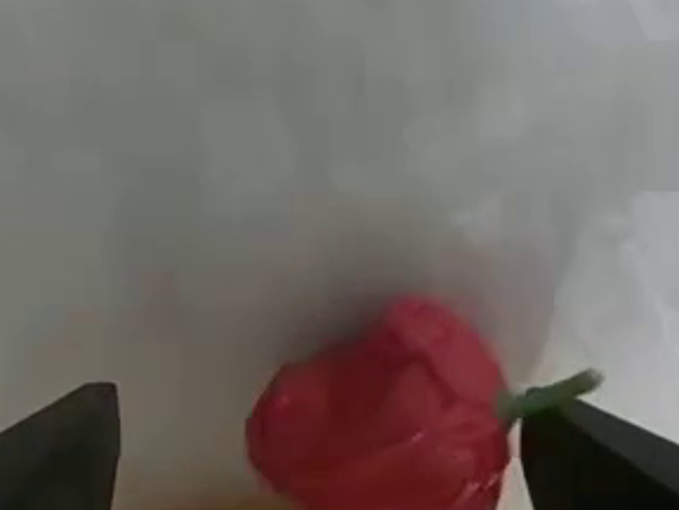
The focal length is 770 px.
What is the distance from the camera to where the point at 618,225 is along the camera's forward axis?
0.104 metres

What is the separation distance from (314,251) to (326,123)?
0.019 meters

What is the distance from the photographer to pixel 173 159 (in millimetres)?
99

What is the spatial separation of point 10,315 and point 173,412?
0.100 feet

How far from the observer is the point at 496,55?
0.091 m

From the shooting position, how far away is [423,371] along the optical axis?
10.2cm

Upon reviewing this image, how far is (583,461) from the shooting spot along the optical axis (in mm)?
92

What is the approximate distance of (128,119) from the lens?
0.313 feet

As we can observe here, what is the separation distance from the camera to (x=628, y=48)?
9.1 centimetres

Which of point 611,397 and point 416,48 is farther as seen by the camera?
point 611,397

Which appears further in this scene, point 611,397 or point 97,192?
point 611,397

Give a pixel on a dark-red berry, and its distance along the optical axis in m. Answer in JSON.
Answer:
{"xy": [392, 426], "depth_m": 0.102}

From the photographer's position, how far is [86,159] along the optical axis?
0.098 metres

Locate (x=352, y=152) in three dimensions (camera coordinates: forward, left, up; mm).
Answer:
(98, -1, 13)

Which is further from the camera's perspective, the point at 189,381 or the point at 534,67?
the point at 189,381

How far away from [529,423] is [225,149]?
55mm

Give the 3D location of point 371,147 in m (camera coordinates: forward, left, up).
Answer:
(0.098, -0.004, 0.013)

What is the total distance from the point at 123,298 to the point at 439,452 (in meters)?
0.050
